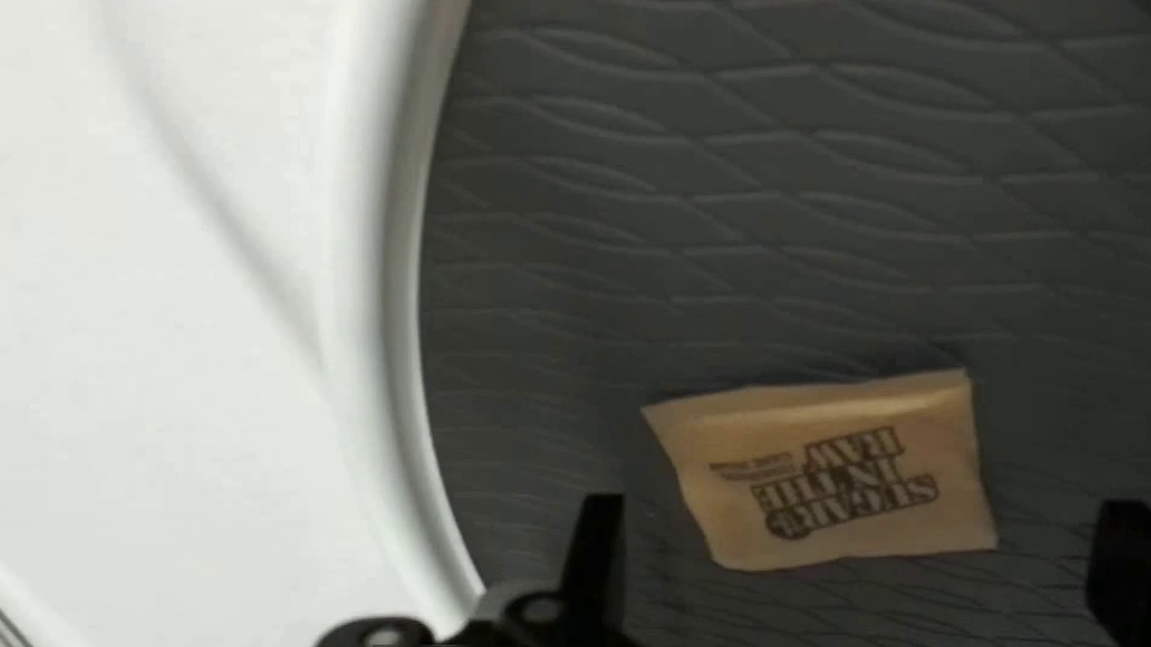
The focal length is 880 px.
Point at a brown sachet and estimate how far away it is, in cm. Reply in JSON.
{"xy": [829, 475], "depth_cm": 18.1}
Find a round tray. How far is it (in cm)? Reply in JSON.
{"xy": [389, 302], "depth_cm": 15.7}
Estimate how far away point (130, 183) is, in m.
0.18
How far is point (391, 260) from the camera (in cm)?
15.2
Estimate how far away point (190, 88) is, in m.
0.16
